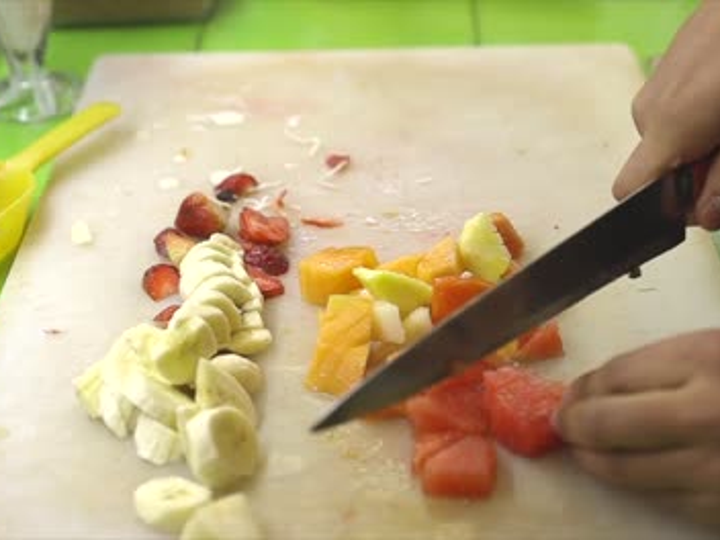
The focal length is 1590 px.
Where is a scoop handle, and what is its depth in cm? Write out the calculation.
Pixel: (64, 136)
Endpoints: (7, 168), (117, 105)
Span in the image = sqrt((117 - 7)**2 + (168 - 105)**2) = 127 px
Actual span ~ 6.8 cm
Distance = focal length * actual span / span in the image = 1590 * 6.8 / 127 = 85.1 cm
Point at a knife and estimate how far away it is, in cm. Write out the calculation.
Pixel: (536, 291)
Endpoints: (316, 430), (704, 176)
Span in the image = sqrt((704 - 316)**2 + (430 - 176)**2) = 464 px
Actual span ~ 19.4 cm
Distance = focal length * actual span / span in the image = 1590 * 19.4 / 464 = 66.5 cm
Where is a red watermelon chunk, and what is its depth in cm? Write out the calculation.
Pixel: (522, 410)
Endpoints: (502, 369), (545, 453)
Span in the image = sqrt((545 - 502)**2 + (453 - 369)**2) = 94 px
Actual span ~ 4.0 cm
Distance = focal length * actual span / span in the image = 1590 * 4.0 / 94 = 67.7 cm
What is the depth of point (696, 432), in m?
0.614
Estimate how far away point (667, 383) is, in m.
0.627
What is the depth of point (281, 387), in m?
0.704
